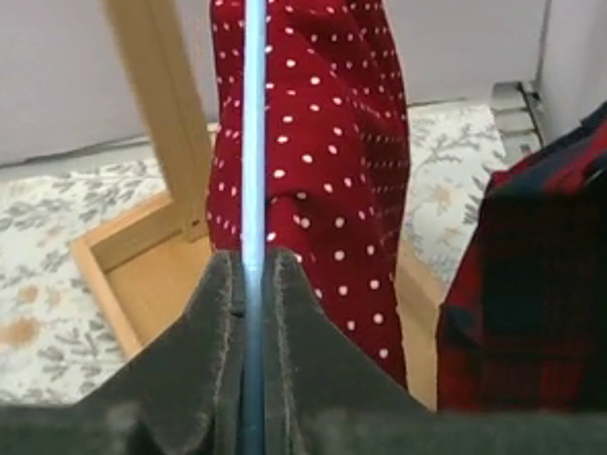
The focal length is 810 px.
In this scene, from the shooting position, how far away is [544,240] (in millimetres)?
325

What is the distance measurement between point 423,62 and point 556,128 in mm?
145

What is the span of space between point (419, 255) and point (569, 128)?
21.5 cm

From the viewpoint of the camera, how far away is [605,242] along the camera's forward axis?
31.4 cm

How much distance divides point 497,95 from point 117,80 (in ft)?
1.273

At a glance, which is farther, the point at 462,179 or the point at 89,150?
the point at 89,150

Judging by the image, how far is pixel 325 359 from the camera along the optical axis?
0.094 m

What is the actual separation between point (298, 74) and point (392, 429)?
21.6 cm

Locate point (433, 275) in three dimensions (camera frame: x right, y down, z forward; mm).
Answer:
(102, 37, 648)

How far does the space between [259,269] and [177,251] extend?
615 millimetres

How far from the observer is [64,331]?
71.0 centimetres

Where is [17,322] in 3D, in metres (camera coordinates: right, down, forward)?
(-0.258, 0.085, 0.720)

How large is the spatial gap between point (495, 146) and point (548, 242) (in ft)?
1.539

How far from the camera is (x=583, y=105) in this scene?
70.8 centimetres

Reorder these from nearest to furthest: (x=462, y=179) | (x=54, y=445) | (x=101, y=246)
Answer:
(x=54, y=445)
(x=101, y=246)
(x=462, y=179)

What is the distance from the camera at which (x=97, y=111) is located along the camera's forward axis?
0.820 metres

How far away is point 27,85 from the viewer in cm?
78.2

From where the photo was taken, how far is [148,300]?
71.0 cm

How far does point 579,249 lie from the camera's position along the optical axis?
321mm

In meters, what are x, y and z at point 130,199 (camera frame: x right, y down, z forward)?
(-0.171, -0.028, 0.787)

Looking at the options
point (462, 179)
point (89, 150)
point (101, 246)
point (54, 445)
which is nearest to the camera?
point (54, 445)

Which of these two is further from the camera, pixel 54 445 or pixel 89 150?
pixel 89 150

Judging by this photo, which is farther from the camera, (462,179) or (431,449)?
(462,179)
